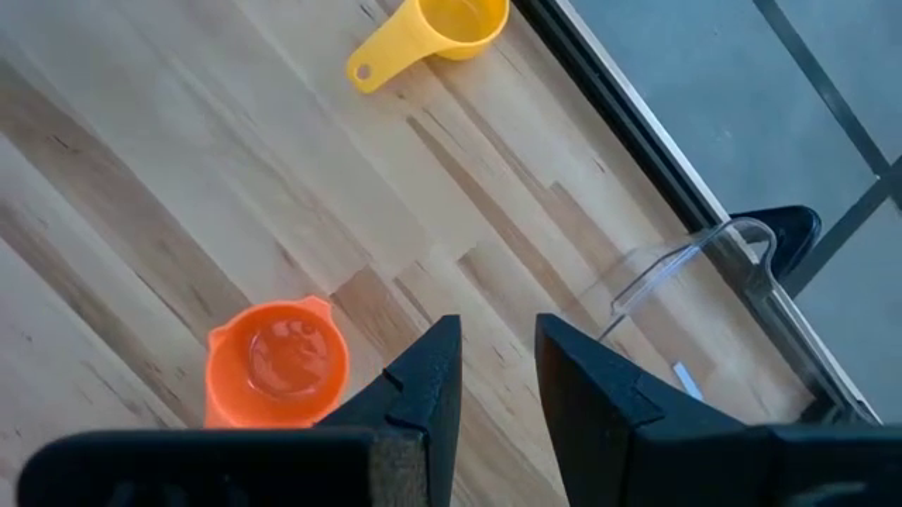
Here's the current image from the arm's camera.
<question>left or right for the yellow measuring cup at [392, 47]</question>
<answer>left</answer>
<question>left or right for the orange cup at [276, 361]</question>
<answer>left</answer>
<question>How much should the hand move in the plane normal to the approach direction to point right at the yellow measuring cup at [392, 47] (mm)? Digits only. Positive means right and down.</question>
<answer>(-60, -81)</answer>
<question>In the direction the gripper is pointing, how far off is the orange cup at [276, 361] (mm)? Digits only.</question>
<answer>190</answer>
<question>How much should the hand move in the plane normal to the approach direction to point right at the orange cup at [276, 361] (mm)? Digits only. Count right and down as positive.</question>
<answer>(-145, 135)</answer>
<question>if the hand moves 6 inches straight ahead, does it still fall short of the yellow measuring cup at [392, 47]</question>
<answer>Yes.</answer>
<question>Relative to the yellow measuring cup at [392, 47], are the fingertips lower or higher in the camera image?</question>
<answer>Lower.</answer>
